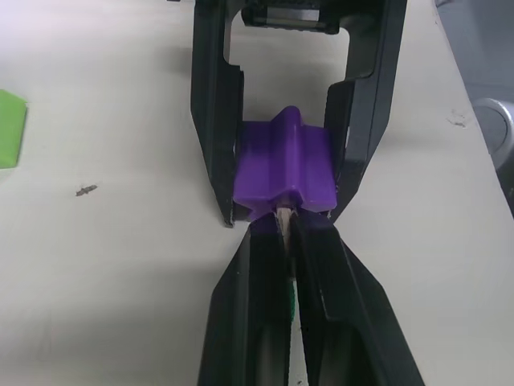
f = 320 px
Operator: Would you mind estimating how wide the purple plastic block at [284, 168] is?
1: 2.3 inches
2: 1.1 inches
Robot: 2
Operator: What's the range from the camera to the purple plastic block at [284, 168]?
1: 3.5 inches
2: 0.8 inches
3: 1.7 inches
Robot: 1
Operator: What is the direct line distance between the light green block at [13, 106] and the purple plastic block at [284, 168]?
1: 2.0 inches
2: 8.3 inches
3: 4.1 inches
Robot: 3
